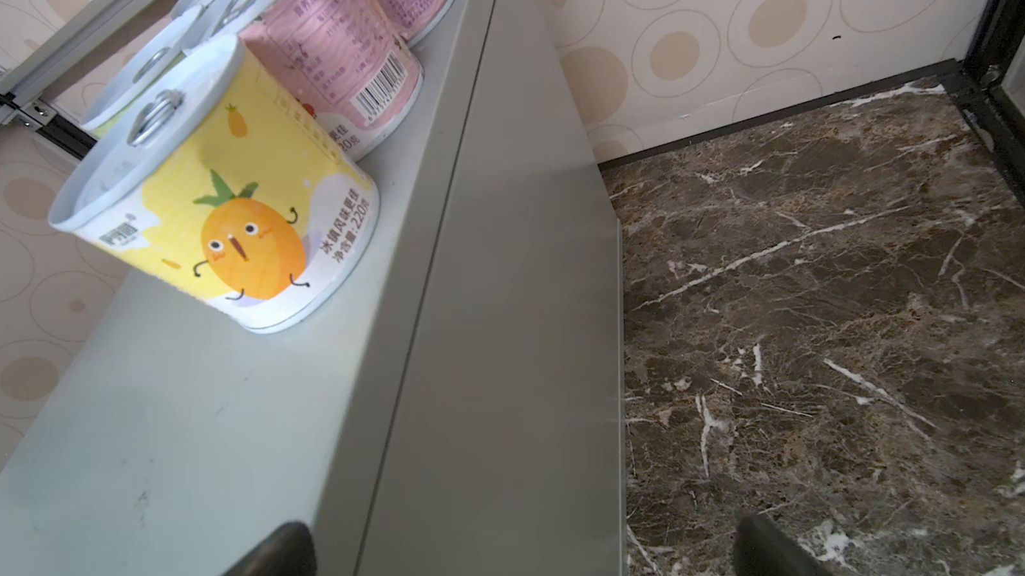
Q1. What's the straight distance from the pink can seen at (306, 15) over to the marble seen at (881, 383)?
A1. 46.7 centimeters

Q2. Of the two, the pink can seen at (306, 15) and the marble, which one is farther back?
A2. The marble

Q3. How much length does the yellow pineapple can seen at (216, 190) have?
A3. 9.3 centimeters

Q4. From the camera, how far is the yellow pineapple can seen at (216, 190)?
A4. 11.9 centimeters

